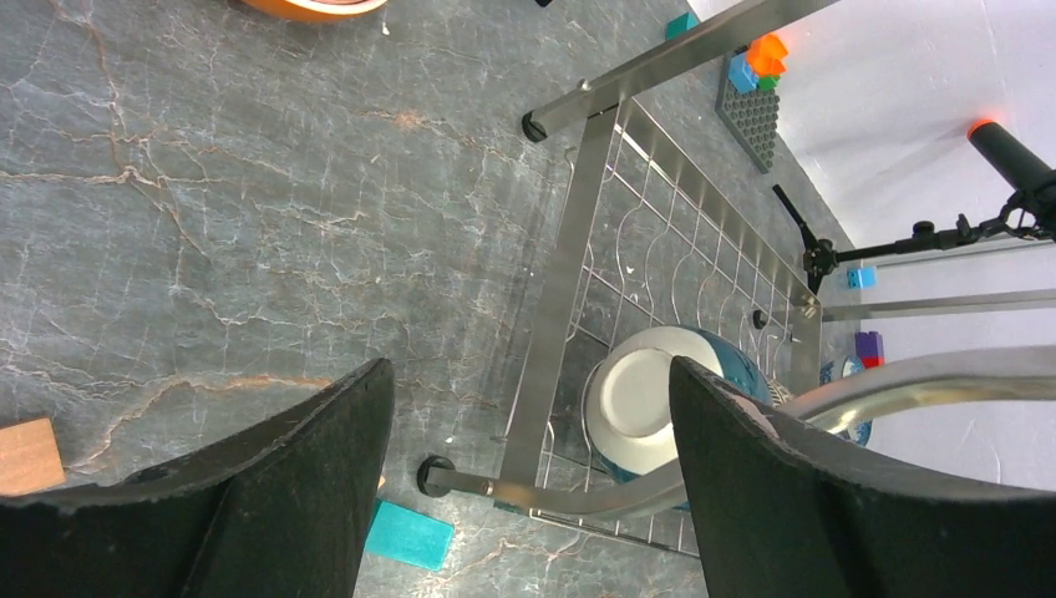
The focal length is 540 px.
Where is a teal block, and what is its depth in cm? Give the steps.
Position in the image: (409, 538)
Endpoints: (402, 560), (417, 514)
Size in the image = √((417 - 402)² + (560 - 514)²) = 48 px
Physical size ≈ 2.4 cm
Depth = focal length · physical size / size in the image = 540 · 2.4 / 48 = 27.0 cm
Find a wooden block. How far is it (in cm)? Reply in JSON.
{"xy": [31, 464], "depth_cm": 18.7}
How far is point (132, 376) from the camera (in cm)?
22.7
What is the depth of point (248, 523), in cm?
7.3
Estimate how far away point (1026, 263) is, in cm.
80.2
